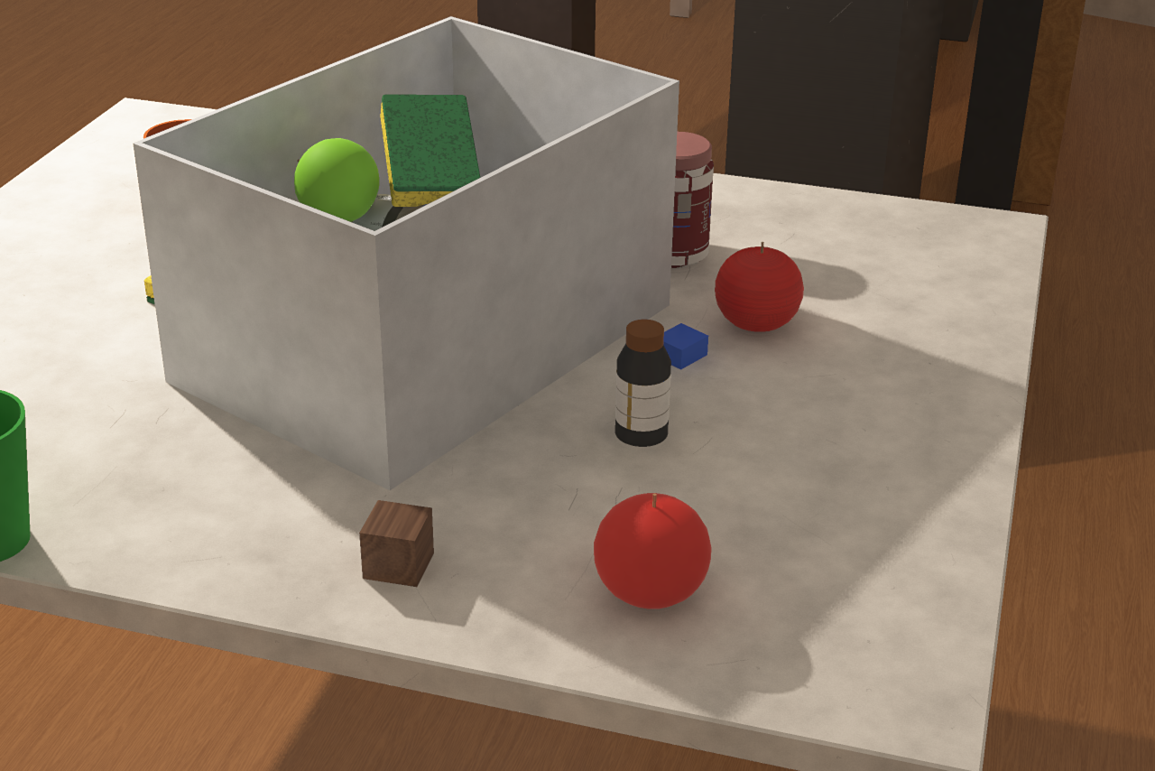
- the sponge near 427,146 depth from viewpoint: 1.4m
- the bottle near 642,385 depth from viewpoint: 1.3m
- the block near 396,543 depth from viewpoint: 1.2m
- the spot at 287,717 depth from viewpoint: 2.2m
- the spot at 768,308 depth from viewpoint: 1.5m
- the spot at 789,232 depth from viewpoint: 1.7m
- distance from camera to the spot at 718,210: 1.7m
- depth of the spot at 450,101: 1.5m
